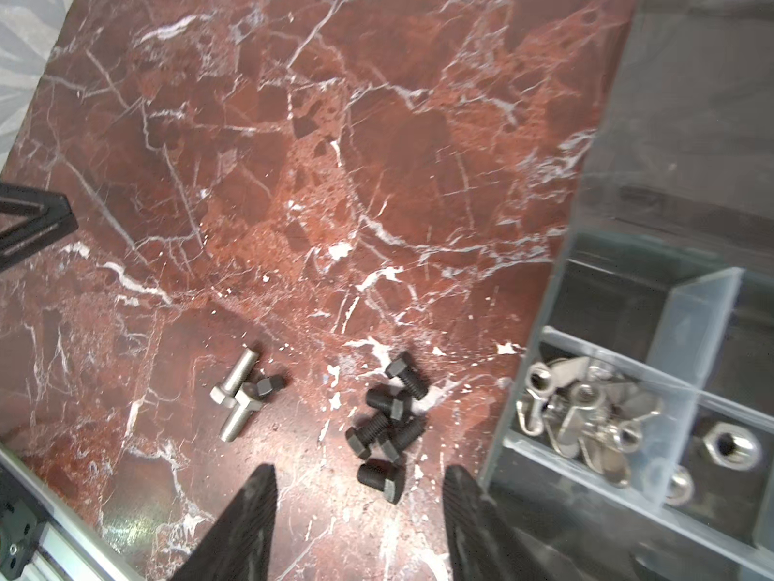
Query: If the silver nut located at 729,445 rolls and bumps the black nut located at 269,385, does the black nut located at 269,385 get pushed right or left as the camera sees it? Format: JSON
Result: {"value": "left"}
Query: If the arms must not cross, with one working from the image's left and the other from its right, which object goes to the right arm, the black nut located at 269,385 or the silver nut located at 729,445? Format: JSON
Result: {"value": "the silver nut"}
